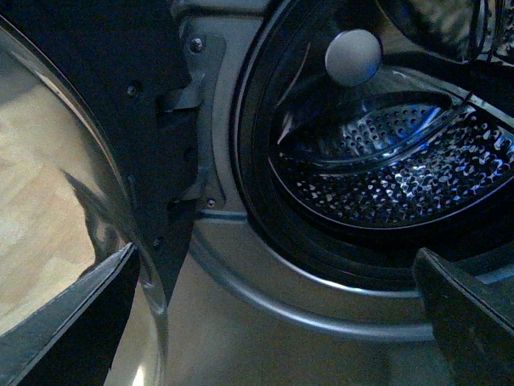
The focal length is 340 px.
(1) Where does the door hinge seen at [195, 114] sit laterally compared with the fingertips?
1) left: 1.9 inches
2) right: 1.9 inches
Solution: 1) left: 1.9 inches
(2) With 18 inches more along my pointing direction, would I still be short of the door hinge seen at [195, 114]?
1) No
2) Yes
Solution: 1) No
